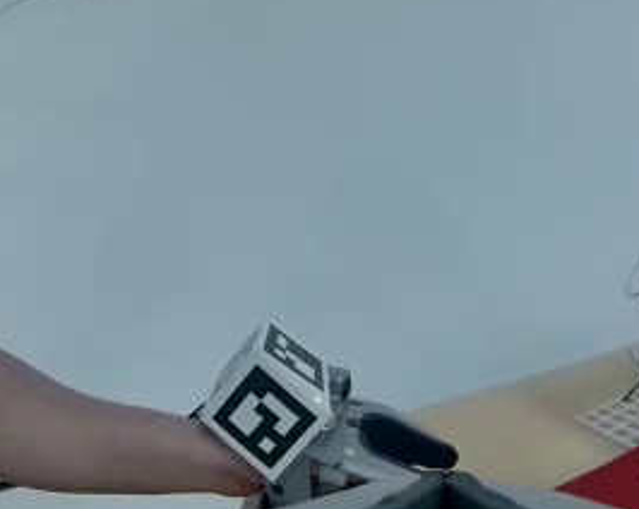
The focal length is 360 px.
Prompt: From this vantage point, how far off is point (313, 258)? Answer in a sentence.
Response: Point (313, 258) sits 87.7cm from the camera.

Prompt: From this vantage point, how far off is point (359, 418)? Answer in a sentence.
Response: Point (359, 418) sits 28.6cm from the camera.

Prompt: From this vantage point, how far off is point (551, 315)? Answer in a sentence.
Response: Point (551, 315) sits 81.2cm from the camera.

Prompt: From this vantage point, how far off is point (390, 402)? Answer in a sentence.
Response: Point (390, 402) sits 84.5cm from the camera.

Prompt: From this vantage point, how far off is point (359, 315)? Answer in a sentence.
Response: Point (359, 315) sits 86.1cm from the camera.

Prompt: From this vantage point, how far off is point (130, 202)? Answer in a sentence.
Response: Point (130, 202) sits 92.8cm from the camera.

